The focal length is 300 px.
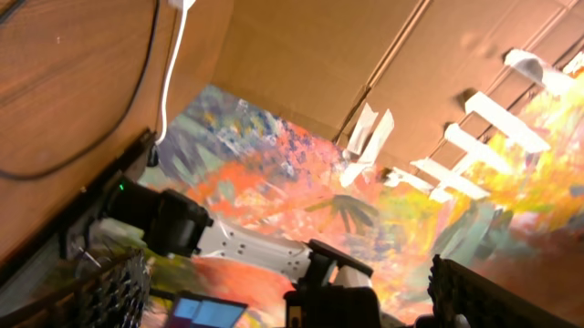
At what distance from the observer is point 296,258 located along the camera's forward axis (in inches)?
19.86

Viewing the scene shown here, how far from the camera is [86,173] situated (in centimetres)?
39.6

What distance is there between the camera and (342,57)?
83.8cm

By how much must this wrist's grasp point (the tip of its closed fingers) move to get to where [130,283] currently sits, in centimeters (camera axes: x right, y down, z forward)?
(-4.6, 0.1, -1.0)

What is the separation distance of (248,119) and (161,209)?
2.012 ft

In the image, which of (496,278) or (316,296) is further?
(496,278)

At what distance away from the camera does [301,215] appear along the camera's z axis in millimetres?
1242

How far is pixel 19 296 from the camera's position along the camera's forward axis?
0.33 metres

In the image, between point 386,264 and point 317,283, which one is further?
point 386,264

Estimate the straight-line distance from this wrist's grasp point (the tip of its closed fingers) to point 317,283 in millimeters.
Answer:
463

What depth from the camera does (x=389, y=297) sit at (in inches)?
59.30

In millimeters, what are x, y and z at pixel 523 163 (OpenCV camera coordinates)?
(771, -4, 983)

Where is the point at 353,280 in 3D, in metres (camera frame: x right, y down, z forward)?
(0.092, 0.175, 0.447)

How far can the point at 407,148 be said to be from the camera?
3.267 feet

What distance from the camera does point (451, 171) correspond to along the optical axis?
3.385 ft

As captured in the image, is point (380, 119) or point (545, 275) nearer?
point (380, 119)

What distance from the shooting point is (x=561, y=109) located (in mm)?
863

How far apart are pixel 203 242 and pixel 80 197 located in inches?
6.93

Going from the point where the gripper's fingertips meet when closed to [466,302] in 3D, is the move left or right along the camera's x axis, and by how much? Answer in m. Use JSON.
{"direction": "right", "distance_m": 0.047}

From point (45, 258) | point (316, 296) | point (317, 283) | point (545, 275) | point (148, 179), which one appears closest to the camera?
point (316, 296)

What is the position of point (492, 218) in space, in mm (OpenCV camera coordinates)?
(773, 208, 1140)

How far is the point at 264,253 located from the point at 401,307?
138.1 cm

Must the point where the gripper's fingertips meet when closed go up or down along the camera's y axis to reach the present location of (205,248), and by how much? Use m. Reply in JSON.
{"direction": "down", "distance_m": 0.089}

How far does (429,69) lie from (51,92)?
0.85 metres

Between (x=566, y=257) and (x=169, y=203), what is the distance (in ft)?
5.08

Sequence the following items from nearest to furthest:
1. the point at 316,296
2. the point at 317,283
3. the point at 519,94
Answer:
the point at 316,296, the point at 317,283, the point at 519,94

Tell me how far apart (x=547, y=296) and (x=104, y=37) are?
1.85m
